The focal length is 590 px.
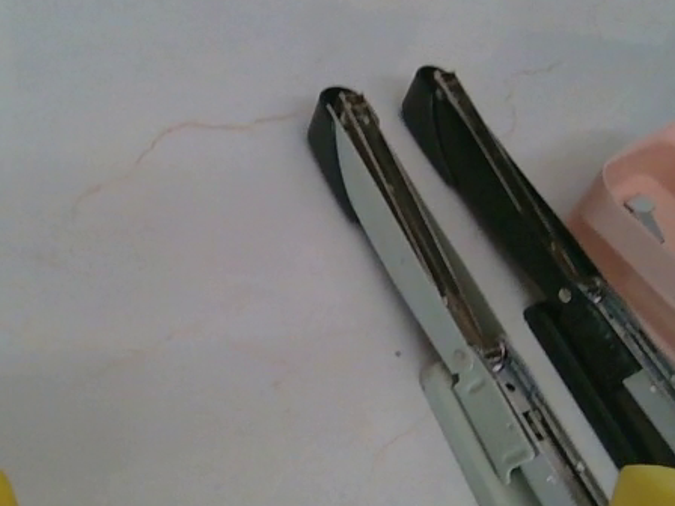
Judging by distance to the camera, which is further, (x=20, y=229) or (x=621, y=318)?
(x=621, y=318)

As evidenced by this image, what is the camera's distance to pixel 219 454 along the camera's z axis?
192mm

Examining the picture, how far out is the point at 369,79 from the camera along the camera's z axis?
343 millimetres

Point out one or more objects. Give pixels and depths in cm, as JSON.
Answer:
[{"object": "bar", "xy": [407, 240], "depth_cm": 24.1}, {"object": "stapler", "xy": [505, 205], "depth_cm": 28.5}]

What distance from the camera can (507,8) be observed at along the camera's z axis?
454 mm

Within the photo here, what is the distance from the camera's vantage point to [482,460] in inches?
8.62

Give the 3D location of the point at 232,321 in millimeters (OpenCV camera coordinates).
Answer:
(-40, 26, 222)

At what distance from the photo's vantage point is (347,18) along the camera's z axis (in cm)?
37.1

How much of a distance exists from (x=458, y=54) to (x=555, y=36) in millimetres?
109

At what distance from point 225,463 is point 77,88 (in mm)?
180

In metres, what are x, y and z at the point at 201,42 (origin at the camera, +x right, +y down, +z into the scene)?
(-0.072, -0.110, 0.310)

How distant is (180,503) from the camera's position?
0.18 meters

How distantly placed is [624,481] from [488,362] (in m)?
0.13

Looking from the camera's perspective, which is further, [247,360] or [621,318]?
[621,318]

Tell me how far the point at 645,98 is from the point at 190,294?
38.1 cm

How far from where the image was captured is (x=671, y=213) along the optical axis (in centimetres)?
36.9

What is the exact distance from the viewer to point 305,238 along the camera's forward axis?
0.847ft

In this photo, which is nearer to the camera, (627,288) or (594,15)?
(627,288)
